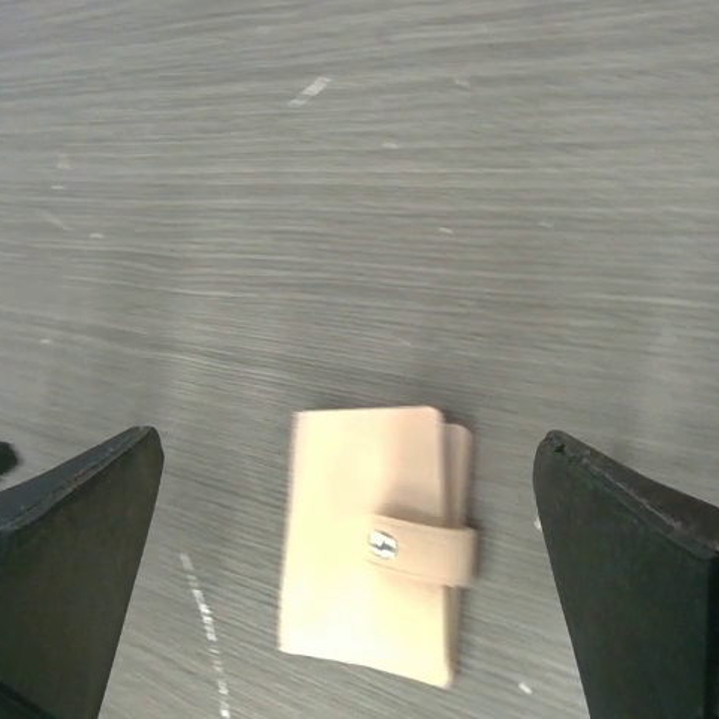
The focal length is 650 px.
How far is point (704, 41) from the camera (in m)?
0.249
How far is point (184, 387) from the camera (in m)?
0.343
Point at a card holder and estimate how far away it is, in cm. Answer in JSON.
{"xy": [378, 542], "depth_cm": 25.8}
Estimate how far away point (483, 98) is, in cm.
28.9
